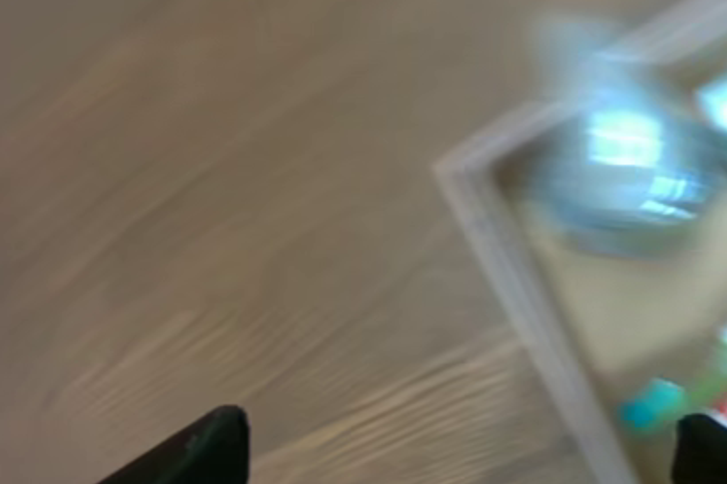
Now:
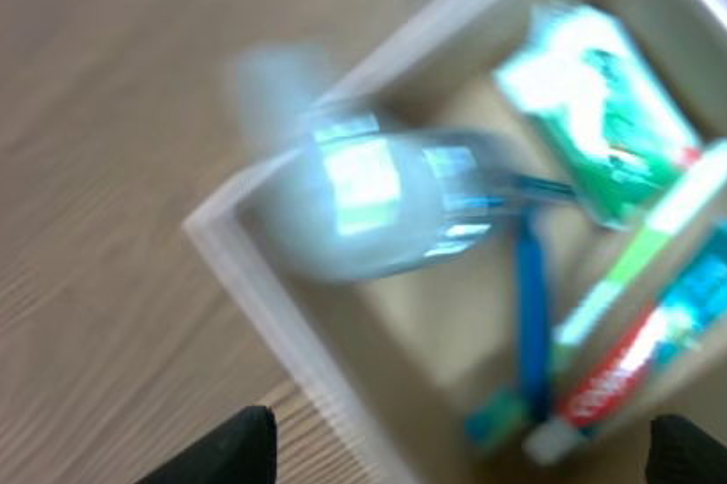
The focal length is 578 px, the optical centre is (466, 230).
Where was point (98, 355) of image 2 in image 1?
[312, 296]
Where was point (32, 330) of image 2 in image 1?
[266, 267]
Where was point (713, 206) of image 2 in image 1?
out of view
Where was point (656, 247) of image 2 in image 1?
out of view
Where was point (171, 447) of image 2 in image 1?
[354, 385]
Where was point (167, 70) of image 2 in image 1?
[415, 74]
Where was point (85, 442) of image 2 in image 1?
[286, 367]
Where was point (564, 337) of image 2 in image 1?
out of view
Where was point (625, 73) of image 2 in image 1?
out of view
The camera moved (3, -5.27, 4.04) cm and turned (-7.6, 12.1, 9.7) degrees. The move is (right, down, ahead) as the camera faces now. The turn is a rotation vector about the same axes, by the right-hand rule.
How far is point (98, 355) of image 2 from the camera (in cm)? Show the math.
Match in image 1: (312, 296)
Lens distortion: small
Corrected for the turn = (312, 296) rotated by (7.6, -12.1, -9.7) degrees = (182, 259)
Disparity in y = 259 − 355 = -96 px
Pixels from centre = 259 − 230 = 29 px
Depth = (focal length × move down − pixels from centre × move ahead) ÷ disparity = (578 × (-5.27) − 29 × 4.04) ÷ (-96) = (-3046.06 − 117.16) ÷ (-96) = -3163.22 ÷ (-96) = 33.0 cm
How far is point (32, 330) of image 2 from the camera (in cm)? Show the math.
Match in image 1: (266, 267)
Lens distortion: small
Corrected for the turn = (266, 267) rotated by (7.6, -12.1, -9.7) degrees = (121, 238)
Disparity in y = 238 − 330 = -92 px
Pixels from centre = 238 − 230 = 8 px
Depth = (focal length × move down − pixels from centre × move ahead) ÷ disparity = (578 × (-5.27) − 8 × 4.04) ÷ (-92) = (-3046.06 − 32.32) ÷ (-92) = -3078.38 ÷ (-92) = 33.5 cm
